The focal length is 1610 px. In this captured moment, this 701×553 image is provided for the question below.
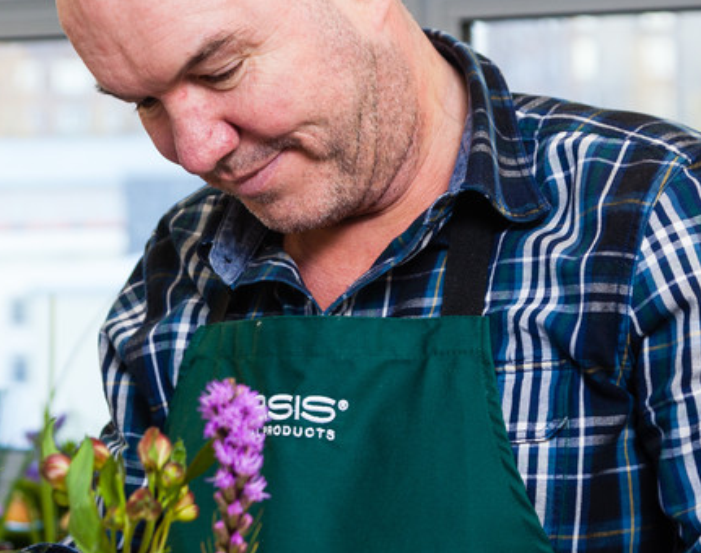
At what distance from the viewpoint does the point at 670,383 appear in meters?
1.10

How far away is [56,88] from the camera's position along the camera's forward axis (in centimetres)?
301

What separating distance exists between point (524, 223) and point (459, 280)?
65mm

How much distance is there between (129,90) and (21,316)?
199 cm

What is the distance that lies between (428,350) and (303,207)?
14 cm

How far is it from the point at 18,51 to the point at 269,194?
1.95 m

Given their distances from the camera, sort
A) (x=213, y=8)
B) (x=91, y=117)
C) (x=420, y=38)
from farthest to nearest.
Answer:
(x=91, y=117) > (x=420, y=38) > (x=213, y=8)

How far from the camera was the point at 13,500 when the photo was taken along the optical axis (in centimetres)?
251

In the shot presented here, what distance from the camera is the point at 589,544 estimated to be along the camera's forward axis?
1159mm

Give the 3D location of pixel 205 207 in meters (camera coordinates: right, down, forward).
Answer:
(-0.13, -0.06, 1.43)

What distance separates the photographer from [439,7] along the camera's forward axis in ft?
8.58

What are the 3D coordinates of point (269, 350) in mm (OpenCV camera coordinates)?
(-63, 57, 1254)

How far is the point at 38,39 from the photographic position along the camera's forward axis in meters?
2.96

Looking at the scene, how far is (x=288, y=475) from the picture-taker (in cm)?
121

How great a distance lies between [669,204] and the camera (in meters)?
1.14

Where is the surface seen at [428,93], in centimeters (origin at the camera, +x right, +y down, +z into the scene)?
(6, -15, 129)

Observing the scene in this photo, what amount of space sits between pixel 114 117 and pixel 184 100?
6.11 feet

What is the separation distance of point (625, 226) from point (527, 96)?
0.22 metres

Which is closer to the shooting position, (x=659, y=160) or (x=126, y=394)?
(x=659, y=160)

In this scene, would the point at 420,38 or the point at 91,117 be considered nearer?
the point at 420,38

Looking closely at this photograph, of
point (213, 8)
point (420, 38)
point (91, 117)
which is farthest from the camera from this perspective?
point (91, 117)

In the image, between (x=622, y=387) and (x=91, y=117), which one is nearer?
(x=622, y=387)

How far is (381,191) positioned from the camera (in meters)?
1.24
